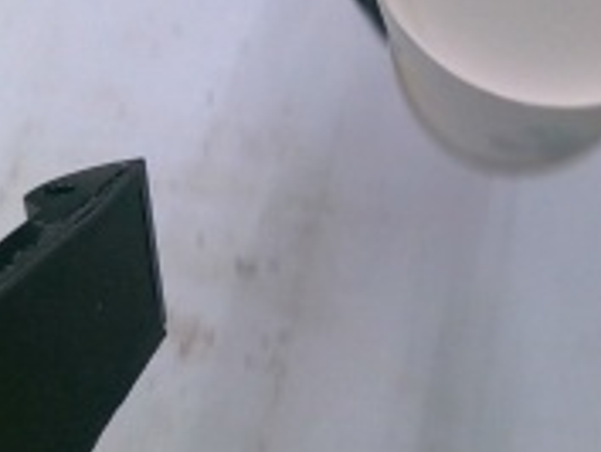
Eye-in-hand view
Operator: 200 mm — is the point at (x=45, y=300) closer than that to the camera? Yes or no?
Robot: Yes
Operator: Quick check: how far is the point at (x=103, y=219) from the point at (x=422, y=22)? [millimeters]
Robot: About 54 mm
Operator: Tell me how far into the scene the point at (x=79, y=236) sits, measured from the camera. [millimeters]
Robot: About 88 mm
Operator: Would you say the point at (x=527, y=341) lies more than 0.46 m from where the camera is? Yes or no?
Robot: No
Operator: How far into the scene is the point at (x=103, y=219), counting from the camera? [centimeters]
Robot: About 9.3 cm
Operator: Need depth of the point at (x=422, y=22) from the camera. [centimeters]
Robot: About 10.9 cm
